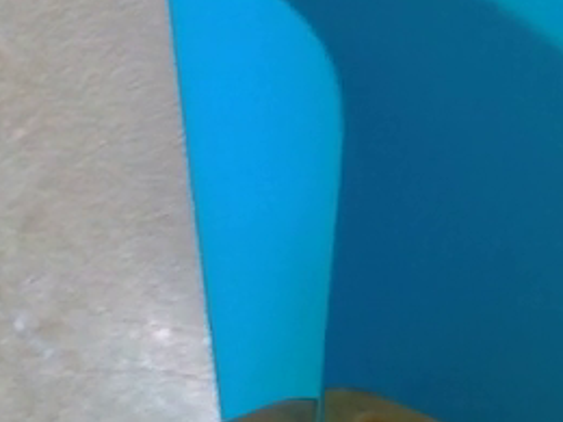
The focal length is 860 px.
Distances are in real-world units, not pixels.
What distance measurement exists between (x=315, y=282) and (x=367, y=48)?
0.027 m

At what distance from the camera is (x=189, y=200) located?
123mm

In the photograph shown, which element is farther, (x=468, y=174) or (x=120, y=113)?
(x=120, y=113)

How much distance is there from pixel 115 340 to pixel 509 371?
63mm

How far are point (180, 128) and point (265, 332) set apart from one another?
1.46 inches

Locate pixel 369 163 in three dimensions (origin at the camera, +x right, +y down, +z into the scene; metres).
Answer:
(0.010, -0.005, 0.094)

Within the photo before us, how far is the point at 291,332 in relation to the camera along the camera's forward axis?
99mm

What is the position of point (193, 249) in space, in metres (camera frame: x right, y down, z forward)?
(-0.012, 0.005, 0.123)

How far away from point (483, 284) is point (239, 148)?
0.034 meters

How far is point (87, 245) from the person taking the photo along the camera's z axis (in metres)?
0.131

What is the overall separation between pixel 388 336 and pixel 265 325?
1.5cm

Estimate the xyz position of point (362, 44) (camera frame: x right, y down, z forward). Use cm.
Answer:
(0.9, -1.9, 9.4)

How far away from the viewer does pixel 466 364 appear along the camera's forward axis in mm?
89

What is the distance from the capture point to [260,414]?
88 millimetres

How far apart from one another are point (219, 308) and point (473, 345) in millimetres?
33

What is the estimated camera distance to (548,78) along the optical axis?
85 mm

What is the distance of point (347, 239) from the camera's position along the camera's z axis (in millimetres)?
95

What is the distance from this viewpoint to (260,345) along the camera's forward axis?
3.99 inches

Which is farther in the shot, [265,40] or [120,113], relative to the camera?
[120,113]

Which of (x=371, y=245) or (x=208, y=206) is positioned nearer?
(x=371, y=245)

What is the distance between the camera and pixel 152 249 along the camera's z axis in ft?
0.413
